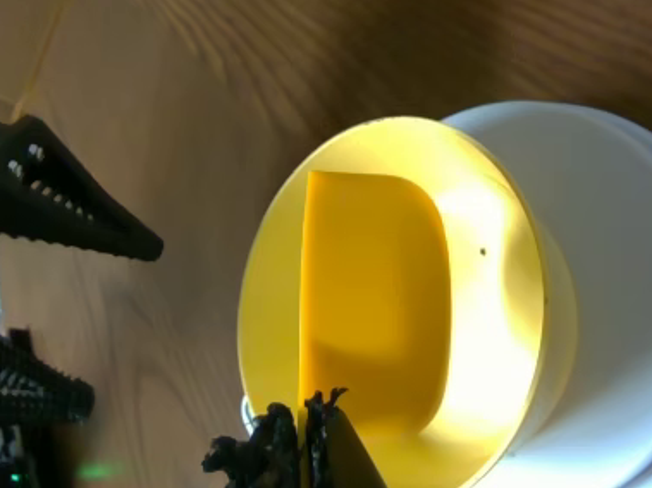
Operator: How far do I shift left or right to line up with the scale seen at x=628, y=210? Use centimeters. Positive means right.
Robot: 9.8
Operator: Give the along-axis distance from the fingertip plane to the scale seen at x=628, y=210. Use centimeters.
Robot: 8.0
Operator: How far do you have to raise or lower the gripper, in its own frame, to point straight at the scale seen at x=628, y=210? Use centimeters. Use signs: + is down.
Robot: -1.7
